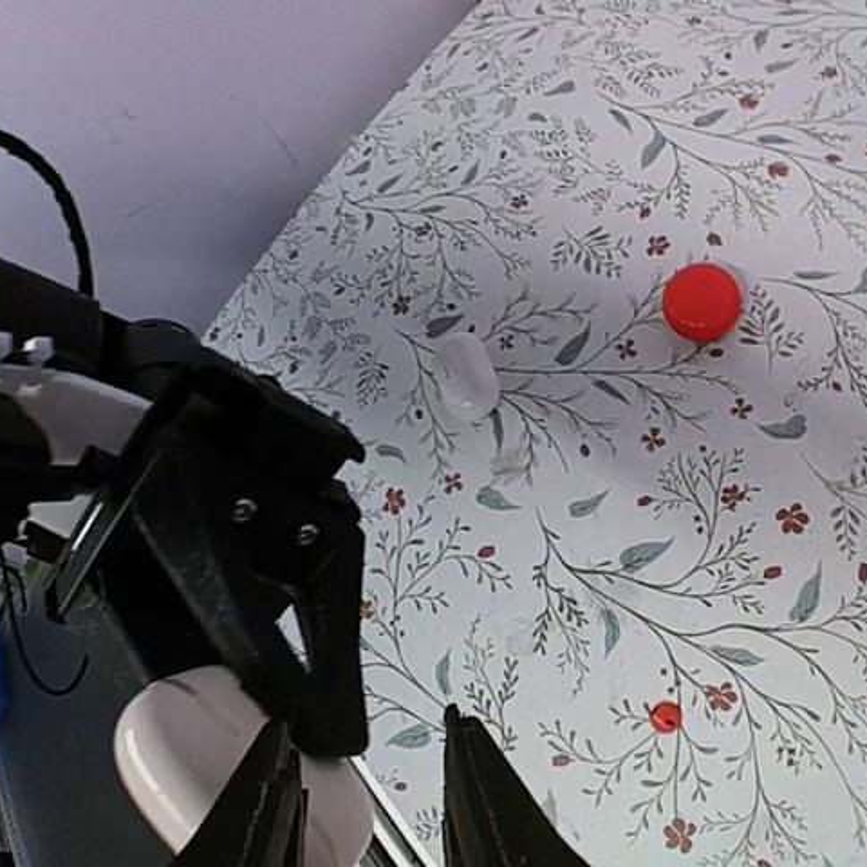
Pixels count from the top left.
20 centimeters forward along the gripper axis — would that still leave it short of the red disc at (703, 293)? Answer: yep
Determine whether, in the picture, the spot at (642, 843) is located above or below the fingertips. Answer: In the picture, the spot at (642, 843) is below the fingertips.
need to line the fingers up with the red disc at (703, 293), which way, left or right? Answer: Going by the photo, right.
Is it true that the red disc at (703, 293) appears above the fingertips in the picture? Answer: Yep.
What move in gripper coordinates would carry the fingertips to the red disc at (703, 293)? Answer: It's 19.7 centimeters to the right, 2.5 centimeters up and 25.3 centimeters forward in the gripper's frame.
